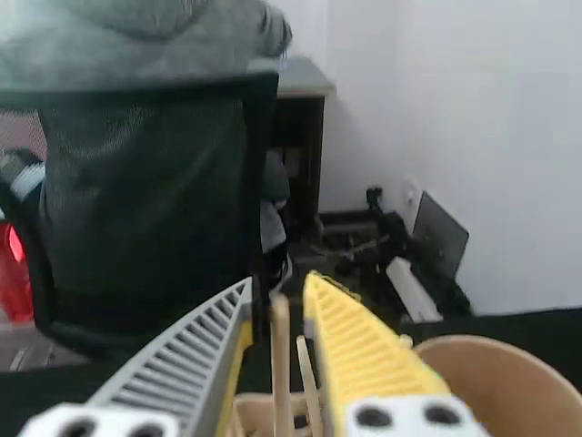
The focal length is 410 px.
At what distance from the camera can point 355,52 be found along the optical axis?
1.359 meters

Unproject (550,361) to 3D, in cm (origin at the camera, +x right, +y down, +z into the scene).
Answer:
(24.7, 13.6, 37.9)

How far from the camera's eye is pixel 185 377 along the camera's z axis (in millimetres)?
84

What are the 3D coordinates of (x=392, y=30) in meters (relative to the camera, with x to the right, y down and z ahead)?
(0.318, -0.520, 1.184)

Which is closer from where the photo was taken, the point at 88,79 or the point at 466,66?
the point at 88,79

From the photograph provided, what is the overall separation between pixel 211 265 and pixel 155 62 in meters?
0.372

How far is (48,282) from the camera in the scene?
719mm

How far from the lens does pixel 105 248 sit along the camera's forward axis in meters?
0.661

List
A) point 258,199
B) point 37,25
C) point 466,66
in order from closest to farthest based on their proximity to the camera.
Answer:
point 37,25 → point 258,199 → point 466,66

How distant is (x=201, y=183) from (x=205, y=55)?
19.0cm

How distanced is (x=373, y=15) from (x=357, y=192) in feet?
2.017

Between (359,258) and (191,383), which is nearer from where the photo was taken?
(191,383)

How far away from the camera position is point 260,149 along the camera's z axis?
0.676 m

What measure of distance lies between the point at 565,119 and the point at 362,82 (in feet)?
2.403

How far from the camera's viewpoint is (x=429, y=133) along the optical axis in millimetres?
1124

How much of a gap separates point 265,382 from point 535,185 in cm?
71.7

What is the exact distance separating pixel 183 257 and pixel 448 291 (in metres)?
0.803

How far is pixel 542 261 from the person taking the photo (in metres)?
0.836

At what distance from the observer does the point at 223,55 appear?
580 mm

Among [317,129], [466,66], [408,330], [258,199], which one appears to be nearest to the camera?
[408,330]

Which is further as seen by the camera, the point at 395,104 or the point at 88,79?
the point at 395,104

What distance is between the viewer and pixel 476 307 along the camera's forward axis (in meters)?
1.066

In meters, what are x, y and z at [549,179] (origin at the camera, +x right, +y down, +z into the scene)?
(0.508, -0.063, 0.784)
